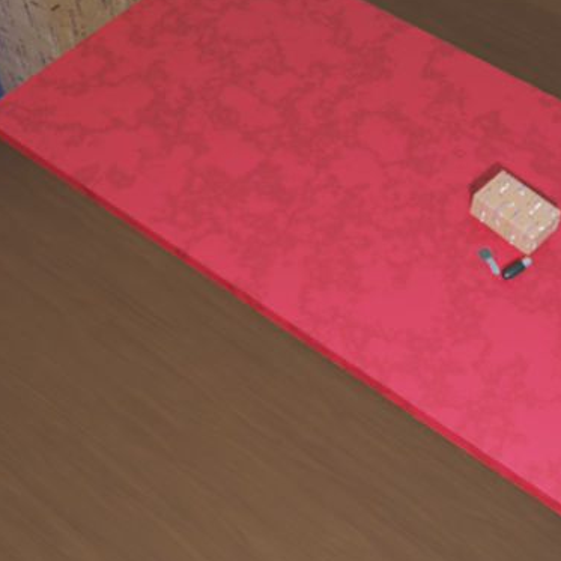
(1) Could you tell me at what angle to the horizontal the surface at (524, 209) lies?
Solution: approx. 0 deg
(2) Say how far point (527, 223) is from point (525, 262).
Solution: approx. 5.2 cm
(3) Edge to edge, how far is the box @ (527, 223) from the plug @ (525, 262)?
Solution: approx. 1.0 cm
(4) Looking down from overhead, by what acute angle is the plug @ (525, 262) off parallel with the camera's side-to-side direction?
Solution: approx. 33 deg
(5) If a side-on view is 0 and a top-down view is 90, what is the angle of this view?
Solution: approx. 57 deg
